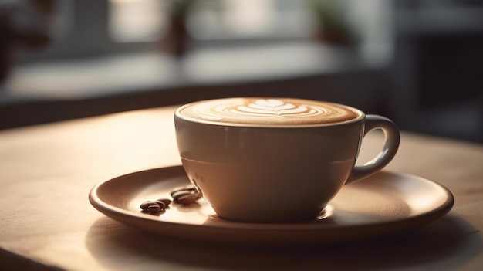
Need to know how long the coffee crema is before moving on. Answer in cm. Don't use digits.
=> Nine centimetres
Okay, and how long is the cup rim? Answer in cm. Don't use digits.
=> Nine centimetres
